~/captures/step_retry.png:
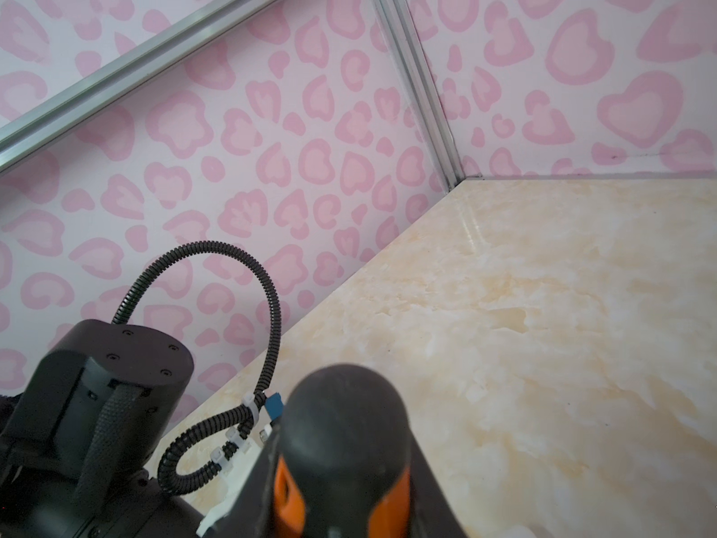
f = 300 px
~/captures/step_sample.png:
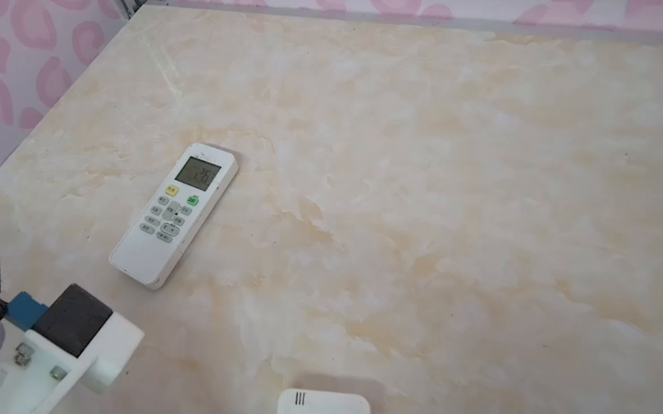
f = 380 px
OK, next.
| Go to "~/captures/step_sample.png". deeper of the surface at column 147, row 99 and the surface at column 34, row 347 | The surface at column 147, row 99 |
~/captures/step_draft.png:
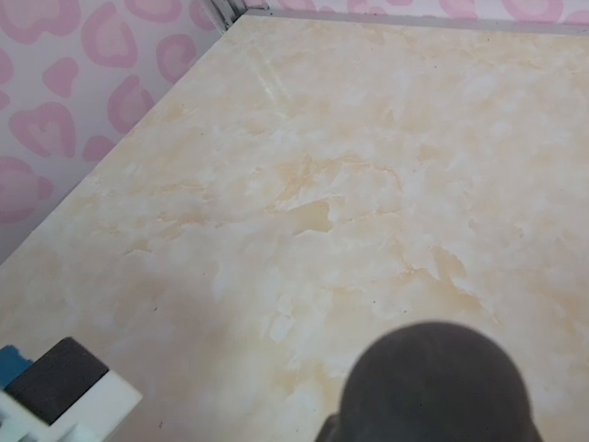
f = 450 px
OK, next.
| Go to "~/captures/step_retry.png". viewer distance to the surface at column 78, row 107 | 343 mm |
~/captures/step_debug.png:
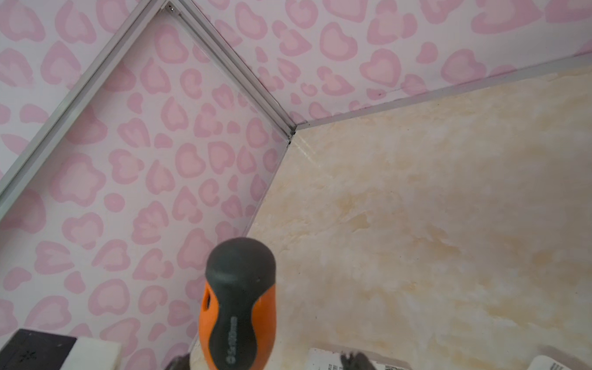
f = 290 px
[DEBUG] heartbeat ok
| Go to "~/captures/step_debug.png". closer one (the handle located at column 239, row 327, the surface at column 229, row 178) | The handle located at column 239, row 327 |
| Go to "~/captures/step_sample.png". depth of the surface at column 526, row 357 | 239 mm |
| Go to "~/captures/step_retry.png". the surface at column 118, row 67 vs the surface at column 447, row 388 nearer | The surface at column 447, row 388 |
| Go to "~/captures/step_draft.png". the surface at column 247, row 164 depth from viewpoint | 415 mm |
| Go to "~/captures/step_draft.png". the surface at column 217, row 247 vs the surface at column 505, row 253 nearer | The surface at column 505, row 253 |
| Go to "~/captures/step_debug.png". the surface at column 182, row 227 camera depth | 613 mm |
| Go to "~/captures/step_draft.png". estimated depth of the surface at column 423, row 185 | 316 mm |
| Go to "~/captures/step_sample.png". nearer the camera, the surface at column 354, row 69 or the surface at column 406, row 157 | The surface at column 406, row 157 |
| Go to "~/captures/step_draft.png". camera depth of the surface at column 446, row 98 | 352 mm |
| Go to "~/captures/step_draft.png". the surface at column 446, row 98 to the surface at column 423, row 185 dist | 87 mm |
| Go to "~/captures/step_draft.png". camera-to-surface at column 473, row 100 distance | 338 mm |
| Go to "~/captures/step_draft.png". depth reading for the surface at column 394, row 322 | 271 mm |
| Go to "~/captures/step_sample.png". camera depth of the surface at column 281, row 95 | 397 mm |
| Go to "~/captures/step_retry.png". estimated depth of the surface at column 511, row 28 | 404 mm |
